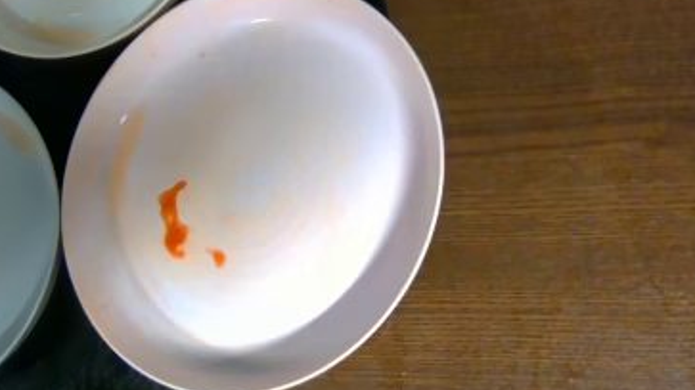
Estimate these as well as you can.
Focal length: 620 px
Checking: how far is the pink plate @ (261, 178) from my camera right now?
About 294 mm from the camera.
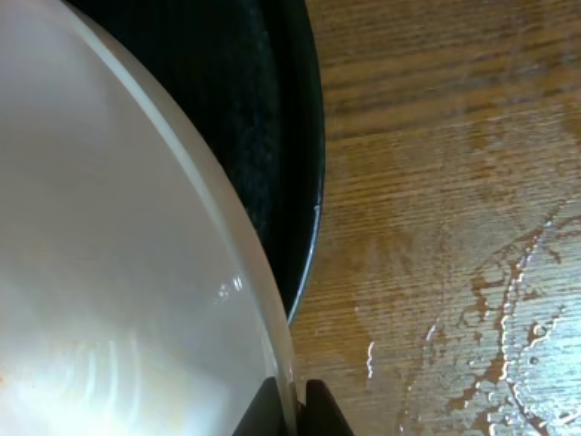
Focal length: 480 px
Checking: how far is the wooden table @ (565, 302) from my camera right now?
About 202 mm from the camera.
